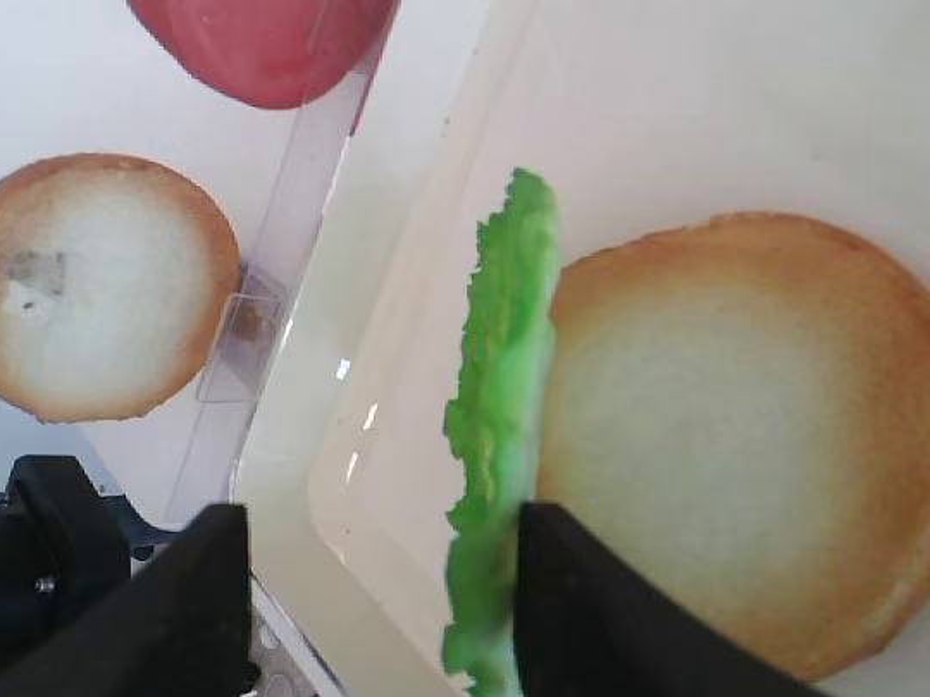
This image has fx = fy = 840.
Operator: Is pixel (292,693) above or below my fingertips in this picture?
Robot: below
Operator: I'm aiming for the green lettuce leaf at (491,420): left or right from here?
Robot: right
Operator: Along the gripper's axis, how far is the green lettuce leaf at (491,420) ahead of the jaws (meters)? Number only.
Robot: 0.009
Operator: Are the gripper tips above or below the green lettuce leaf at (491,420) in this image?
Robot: below
